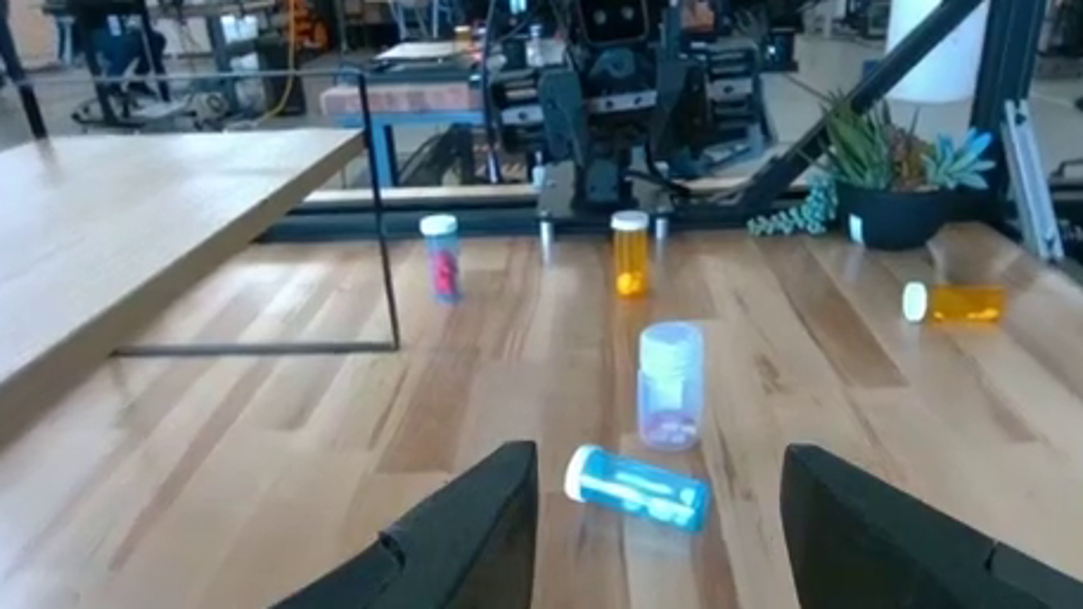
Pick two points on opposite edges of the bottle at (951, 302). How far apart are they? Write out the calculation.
True size ≈ 7.0 cm
Endpoints: (904, 302), (1003, 302)
Apparent size = 1003 - 904 = 99 px
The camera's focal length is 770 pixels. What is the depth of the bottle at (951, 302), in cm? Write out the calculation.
Depth = focal length · true size / apparent size = 770 · 7.0 / 99 = 54.4 cm
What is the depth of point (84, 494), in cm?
38.5
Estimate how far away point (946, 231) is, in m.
0.721
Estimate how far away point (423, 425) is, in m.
0.435
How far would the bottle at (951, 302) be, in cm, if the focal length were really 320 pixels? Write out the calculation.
Depth = focal length · true size / apparent size = 320 · 7.0 / 99 = 22.6 cm
